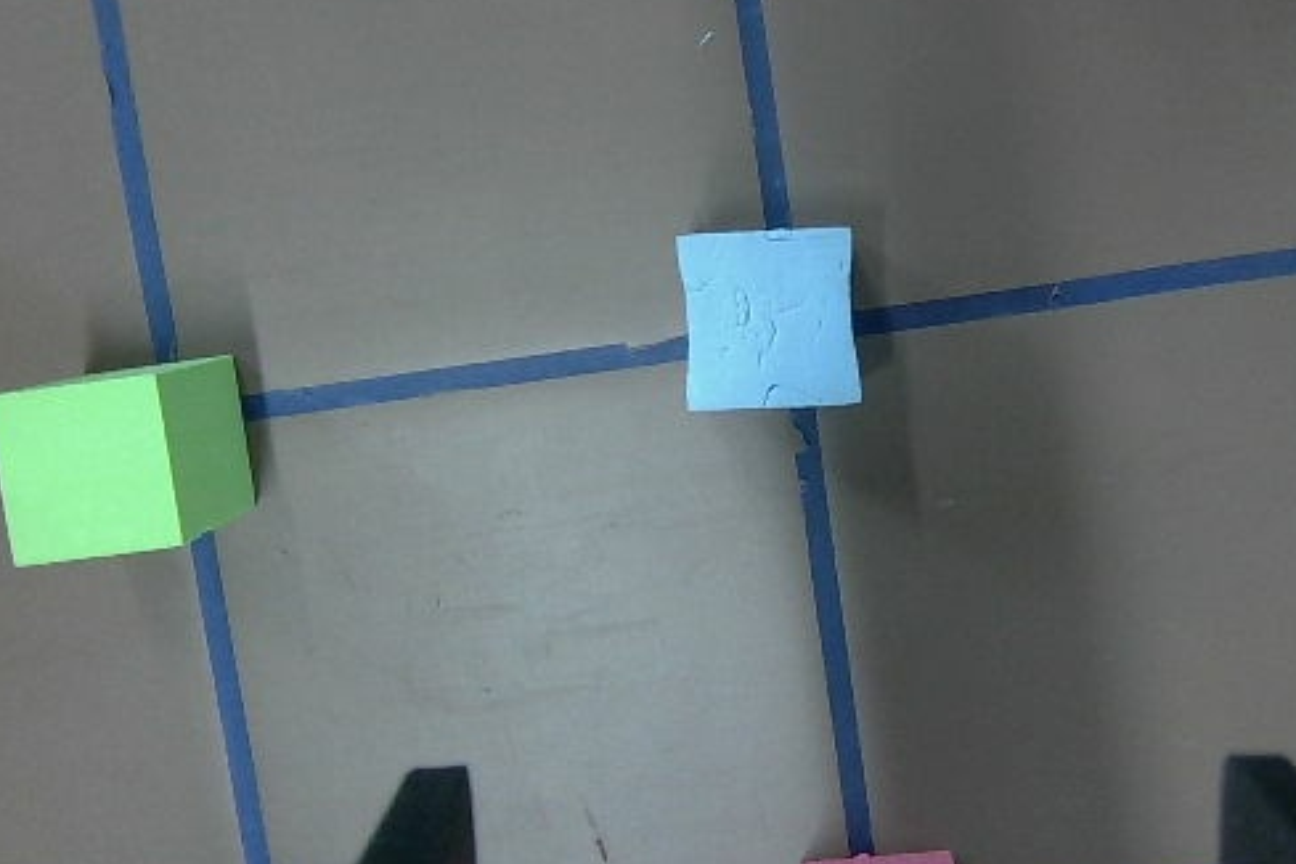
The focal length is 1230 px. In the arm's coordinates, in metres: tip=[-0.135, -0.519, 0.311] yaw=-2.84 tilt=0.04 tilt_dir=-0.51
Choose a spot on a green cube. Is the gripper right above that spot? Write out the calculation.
Green cube: pixel (115, 462)
Where the gripper would land: (799, 431)
Gap right in the picture ~ -0.240 m
Gap up in the picture ~ -0.001 m
Picture right, in the arm's axes = (cos(yaw), sin(yaw)) = (cos(-2.84), sin(-2.84)) = (-0.955, -0.297)
Picture up, in the arm's axes = (-sin(yaw), cos(yaw)) = (0.297, -0.955)
Move = gap right * picture right + gap up * picture up = -0.240 * (-0.955, -0.297) + (-0.001) * (0.297, -0.955) = (0.229, 0.072) m
Target = tip + move = (-0.135, -0.519) + (0.229, 0.072) = (0.094, -0.447) m
Length of the move = sqrt(0.229**2 + 0.072**2) = 0.240 m
Lined up (within 0.02 m)? 0.240 >= 0.02, so no
